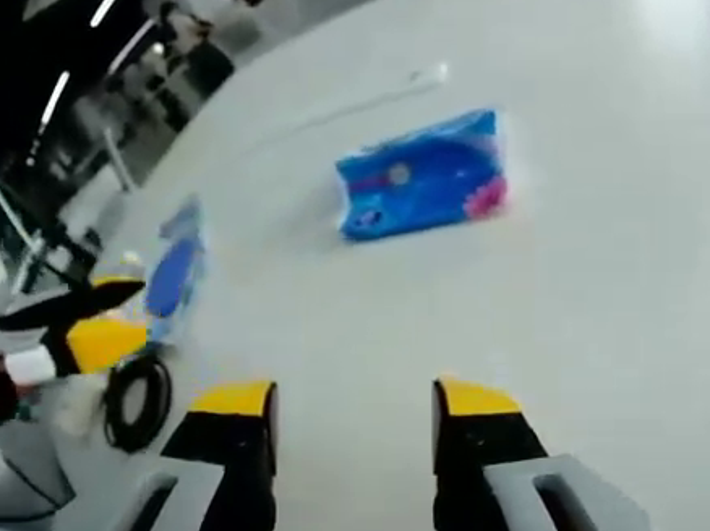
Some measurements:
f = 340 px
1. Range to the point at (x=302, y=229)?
It's 30.3cm away.
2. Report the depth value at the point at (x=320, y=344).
The camera is 22.7cm from the point at (x=320, y=344).
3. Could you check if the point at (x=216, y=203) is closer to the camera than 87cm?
yes
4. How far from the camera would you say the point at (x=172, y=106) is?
Somewhere near 349.7cm.
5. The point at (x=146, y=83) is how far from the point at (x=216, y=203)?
Roughly 447.9cm in a straight line.
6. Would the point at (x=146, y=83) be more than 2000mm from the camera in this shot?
yes
